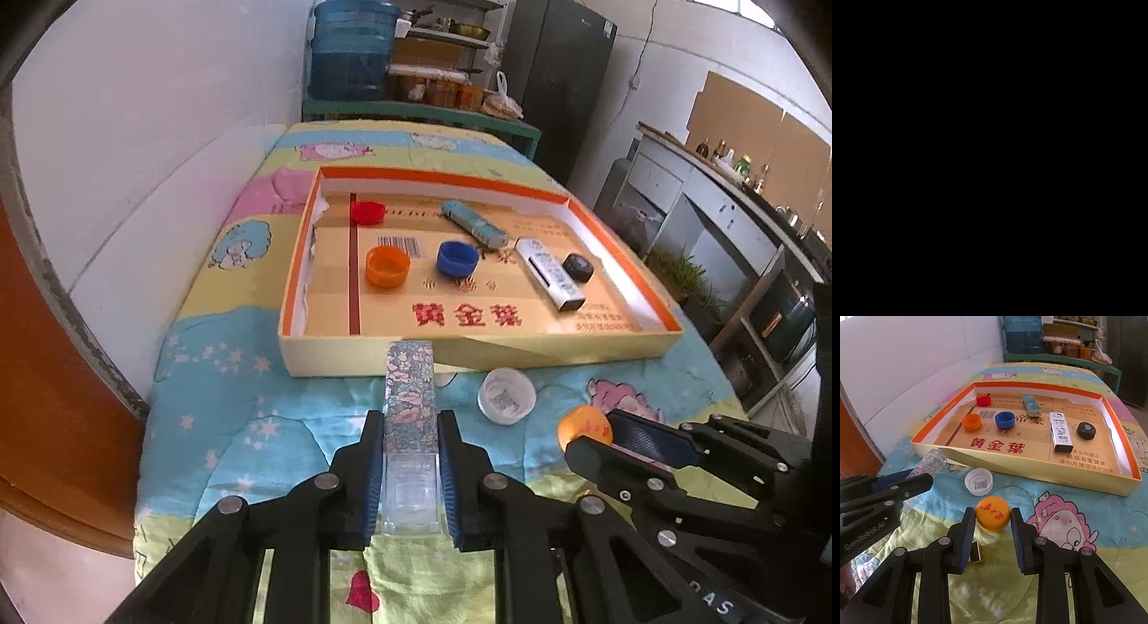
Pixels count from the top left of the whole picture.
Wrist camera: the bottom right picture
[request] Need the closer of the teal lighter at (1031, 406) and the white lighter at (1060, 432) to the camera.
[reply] white lighter
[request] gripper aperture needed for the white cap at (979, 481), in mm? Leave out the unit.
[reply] 31
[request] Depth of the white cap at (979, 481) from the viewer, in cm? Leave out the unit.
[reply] 16.6
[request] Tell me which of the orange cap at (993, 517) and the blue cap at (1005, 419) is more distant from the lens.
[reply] blue cap
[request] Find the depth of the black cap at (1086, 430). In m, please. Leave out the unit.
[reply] 0.187
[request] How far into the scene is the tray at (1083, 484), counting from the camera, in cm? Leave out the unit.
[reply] 14.2
